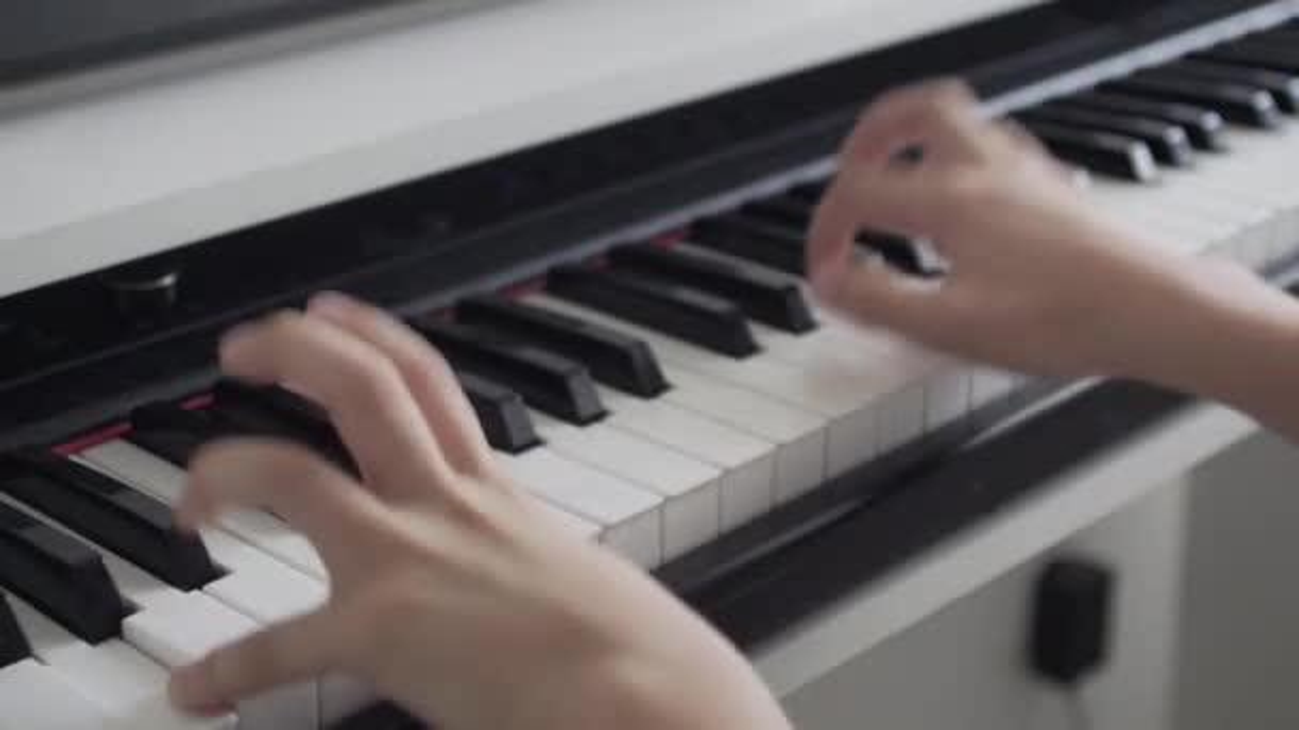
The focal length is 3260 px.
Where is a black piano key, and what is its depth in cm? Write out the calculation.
Location: (571, 342)
Edge pixels: (462, 302), (667, 383)
Apparent span = √((667 - 462)² + (383 - 302)²) = 220 px
Real span ≈ 7.3 cm
Distance = focal length × real span / apparent span = 3260 × 7.3 / 220 = 108.2 cm
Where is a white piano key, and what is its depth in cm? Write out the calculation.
Location: (770, 385)
Edge pixels: (539, 295), (919, 410)
Apparent span = √((919 - 539)² + (410 - 295)²) = 397 px
Real span ≈ 12.8 cm
Distance = focal length × real span / apparent span = 3260 × 12.8 / 397 = 105.1 cm
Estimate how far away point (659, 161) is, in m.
1.225
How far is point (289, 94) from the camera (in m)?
1.073
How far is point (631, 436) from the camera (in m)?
1.021
